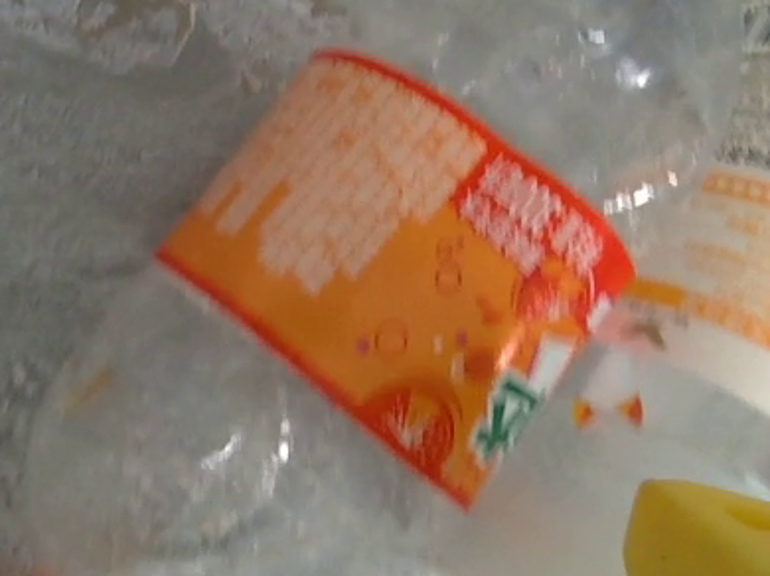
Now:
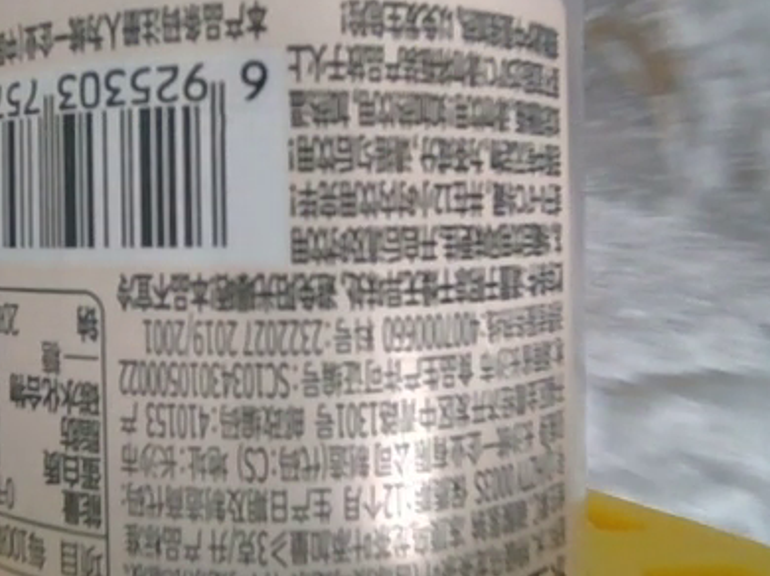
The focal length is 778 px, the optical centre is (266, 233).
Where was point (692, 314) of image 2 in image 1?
out of view
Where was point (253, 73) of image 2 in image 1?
out of view
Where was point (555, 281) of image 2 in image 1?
out of view
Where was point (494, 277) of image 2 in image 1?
out of view
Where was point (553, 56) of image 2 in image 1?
out of view
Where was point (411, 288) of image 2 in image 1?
out of view
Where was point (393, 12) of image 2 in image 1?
out of view
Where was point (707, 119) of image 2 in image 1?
out of view
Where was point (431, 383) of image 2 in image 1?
out of view
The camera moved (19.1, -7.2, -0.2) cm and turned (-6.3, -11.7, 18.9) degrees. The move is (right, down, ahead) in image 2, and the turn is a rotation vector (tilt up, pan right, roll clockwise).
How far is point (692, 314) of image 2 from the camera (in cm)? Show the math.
Same point in image 1: out of view, so can't triangulate
Depth by eye ≈ 16.7 cm
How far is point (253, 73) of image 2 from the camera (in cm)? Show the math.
Same point in image 1: out of view, so can't triangulate
Depth by eye ≈ 5.4 cm
